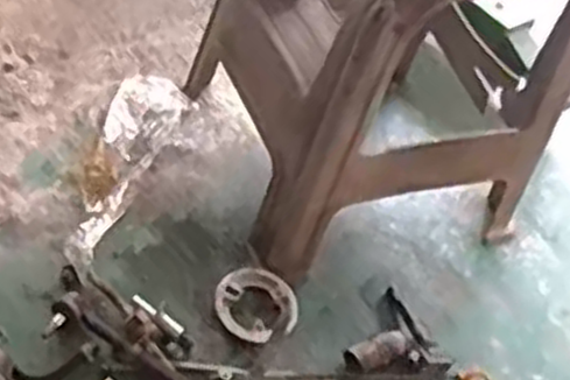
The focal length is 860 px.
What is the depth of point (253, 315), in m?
1.28
